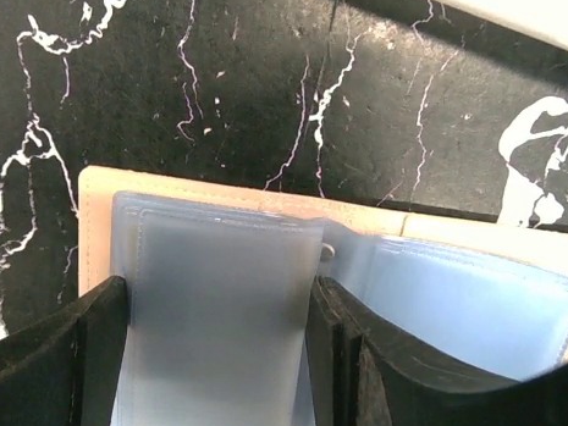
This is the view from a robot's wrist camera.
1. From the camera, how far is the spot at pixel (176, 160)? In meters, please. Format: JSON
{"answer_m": 0.147}
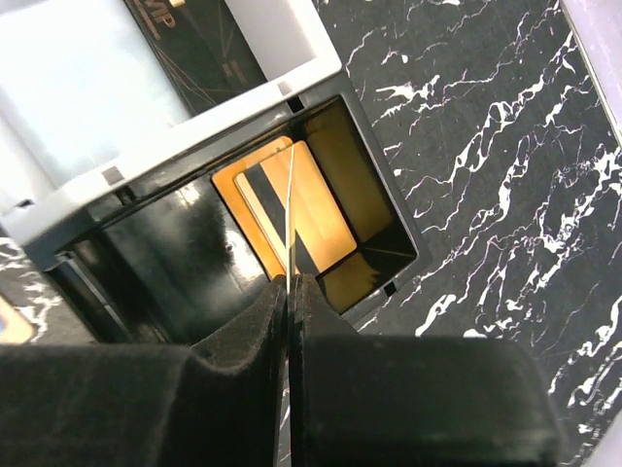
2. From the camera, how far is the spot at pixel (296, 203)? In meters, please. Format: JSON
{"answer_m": 0.256}
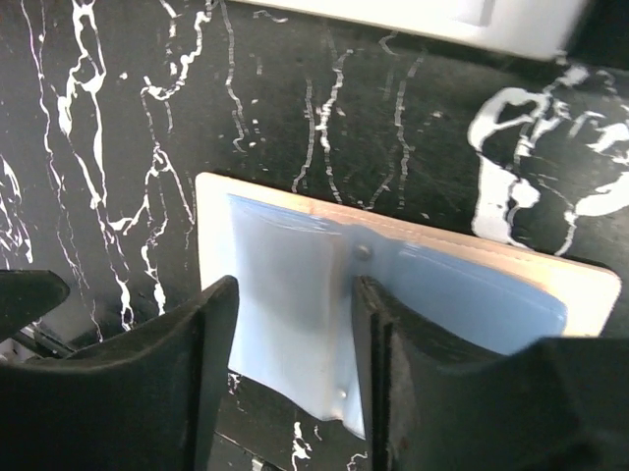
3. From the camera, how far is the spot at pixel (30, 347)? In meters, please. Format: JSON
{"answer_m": 0.339}
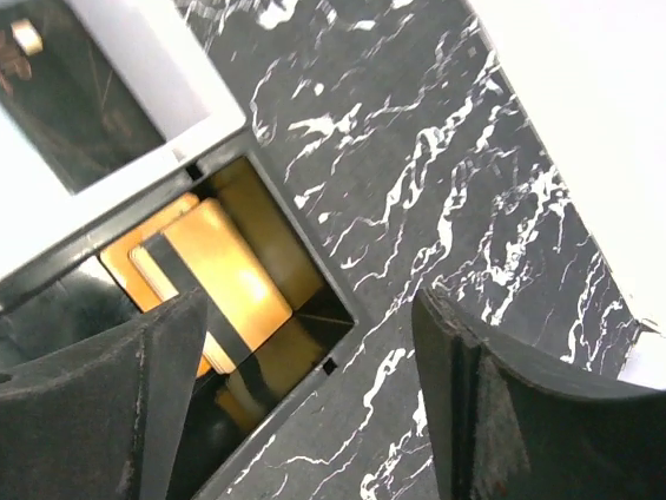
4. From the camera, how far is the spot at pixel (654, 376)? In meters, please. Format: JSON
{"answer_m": 0.570}
